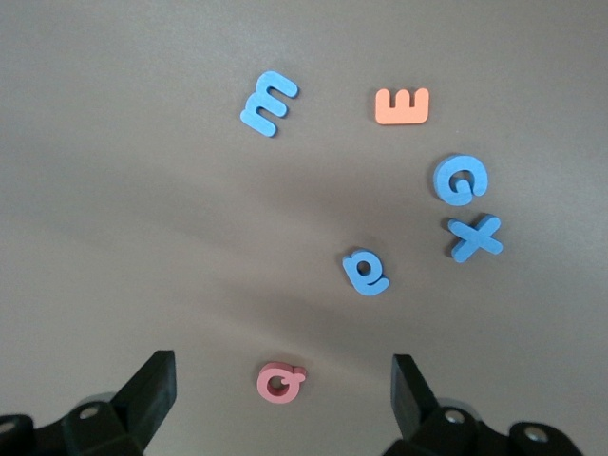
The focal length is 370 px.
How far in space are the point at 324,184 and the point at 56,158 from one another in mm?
186

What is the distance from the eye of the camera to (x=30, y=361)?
0.975ft

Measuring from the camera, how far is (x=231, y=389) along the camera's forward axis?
29.3 cm

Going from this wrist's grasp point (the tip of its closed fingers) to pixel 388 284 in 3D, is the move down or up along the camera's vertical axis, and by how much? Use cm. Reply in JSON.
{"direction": "up", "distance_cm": 2.6}

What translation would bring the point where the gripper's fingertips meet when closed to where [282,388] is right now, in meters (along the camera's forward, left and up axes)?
(0.125, 0.009, -0.061)

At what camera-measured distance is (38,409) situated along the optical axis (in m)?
0.310

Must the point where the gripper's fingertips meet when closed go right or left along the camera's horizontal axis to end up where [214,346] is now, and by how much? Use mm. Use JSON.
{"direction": "left", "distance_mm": 61}

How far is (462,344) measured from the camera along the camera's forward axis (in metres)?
0.271

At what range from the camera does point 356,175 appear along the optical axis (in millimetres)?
244

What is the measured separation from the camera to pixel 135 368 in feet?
0.962

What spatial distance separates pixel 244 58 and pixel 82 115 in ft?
0.381

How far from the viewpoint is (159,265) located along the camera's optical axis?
0.269 metres

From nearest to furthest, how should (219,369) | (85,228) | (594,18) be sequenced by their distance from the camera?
(594,18) → (85,228) → (219,369)

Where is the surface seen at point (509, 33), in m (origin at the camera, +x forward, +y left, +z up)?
(0.217, -0.120, 0.118)

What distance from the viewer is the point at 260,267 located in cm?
26.4

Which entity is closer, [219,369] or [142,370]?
[142,370]

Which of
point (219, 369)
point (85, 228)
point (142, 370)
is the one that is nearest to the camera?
point (142, 370)

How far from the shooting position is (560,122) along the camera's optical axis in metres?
0.228

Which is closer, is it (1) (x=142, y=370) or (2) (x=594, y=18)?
(1) (x=142, y=370)

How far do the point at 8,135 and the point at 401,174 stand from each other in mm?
268

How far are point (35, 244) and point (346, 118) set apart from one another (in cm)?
24.3

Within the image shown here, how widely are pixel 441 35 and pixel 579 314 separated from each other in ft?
0.703

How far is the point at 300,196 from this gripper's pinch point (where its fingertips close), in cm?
12.2

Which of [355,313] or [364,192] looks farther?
[355,313]

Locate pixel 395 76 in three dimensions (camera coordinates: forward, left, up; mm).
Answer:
(227, -55, 96)

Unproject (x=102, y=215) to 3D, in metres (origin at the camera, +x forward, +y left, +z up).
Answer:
(0.261, 0.146, 0.012)

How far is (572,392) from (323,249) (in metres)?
0.219
